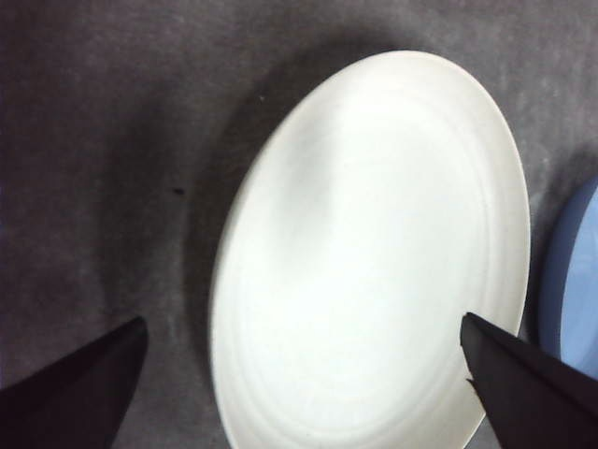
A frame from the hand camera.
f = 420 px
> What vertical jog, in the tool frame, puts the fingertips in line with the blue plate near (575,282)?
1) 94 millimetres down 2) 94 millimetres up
1
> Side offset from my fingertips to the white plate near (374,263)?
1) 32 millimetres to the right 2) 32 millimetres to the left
1
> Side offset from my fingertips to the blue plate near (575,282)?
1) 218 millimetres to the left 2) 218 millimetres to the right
2
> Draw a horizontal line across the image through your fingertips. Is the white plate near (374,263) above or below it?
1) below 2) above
2
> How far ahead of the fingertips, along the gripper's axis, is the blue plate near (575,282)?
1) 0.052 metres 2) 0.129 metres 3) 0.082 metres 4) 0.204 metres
4
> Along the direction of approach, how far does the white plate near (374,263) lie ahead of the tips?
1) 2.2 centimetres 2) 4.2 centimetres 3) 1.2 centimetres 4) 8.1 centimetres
4
